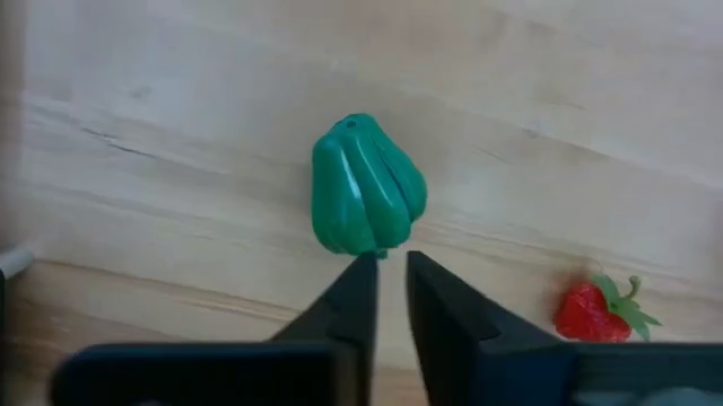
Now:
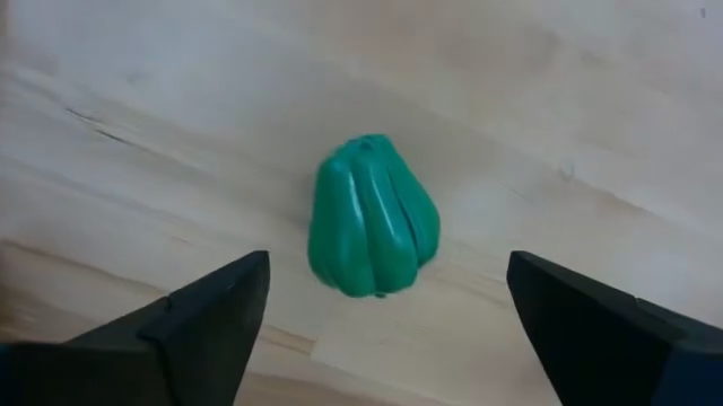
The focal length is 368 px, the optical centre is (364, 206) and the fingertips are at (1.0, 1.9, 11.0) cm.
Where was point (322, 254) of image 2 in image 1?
[325, 222]
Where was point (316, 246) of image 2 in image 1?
[319, 217]
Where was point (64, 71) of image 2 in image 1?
[77, 95]
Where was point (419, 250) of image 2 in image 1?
[410, 208]
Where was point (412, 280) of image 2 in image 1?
[408, 235]
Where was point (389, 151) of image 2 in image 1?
[373, 126]
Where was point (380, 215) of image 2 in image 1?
[372, 180]
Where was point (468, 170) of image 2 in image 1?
[446, 140]
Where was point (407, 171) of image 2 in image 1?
[391, 142]
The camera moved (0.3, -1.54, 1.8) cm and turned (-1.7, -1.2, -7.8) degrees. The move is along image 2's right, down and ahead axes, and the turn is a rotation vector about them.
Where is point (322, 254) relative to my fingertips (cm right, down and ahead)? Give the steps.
In image 1: (325, 222)
Lens distortion: small
Without the rotation = (325, 222) rotated by (1.7, 1.2, 7.8) degrees = (332, 206)
Parallax in y = 206 - 254 = -48 px
Pixels from centre = 206 - 206 = 0 px
Depth = (focal length · move down - pixels from centre · move ahead) / parallax = (368 · (-1.54) - 0 · 1.8) / (-48) = (-566.72 - 0) / (-48) = -566.72 / (-48) = 11.8 cm
Right of the camera = (x - centre x) · depth / focal length = (322 - 364) · 11.8 / 368 = -1.3 cm
Down from the camera = (y - centre y) · depth / focal length = (254 - 206) · 11.8 / 368 = 1.5 cm
Offset = (right, down, depth) - fingertips = (-1.3, 1.5, 11.8) - (1.0, 1.9, 11.0) = (-2.3, -0.4, 0.8) cm
Between the fingers? maybe
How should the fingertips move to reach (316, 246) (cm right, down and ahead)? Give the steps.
In image 1: (319, 217)
Lens distortion: small
Without the rotation = (319, 217) rotated by (1.7, 1.2, 7.8) degrees = (326, 200)
Parallax in y = 200 - 246 = -46 px
Pixels from centre = 200 - 206 = -6 px
Depth = (focal length · move down - pixels from centre · move ahead) / parallax = (368 · (-1.54) - (-6) · 1.8) / (-46) = (-566.72 - (-10.8)) / (-46) = -555.92 / (-46) = 12.1 cm
Right of the camera = (x - centre x) · depth / focal length = (316 - 364) · 12.1 / 368 = -1.6 cm
Down from the camera = (y - centre y) · depth / focal length = (246 - 206) · 12.1 / 368 = 1.3 cm
Offset = (right, down, depth) - fingertips = (-1.6, 1.3, 12.1) - (1.0, 1.9, 11.0) = (-2.6, -0.6, 1.1) cm
Between the fingers? maybe
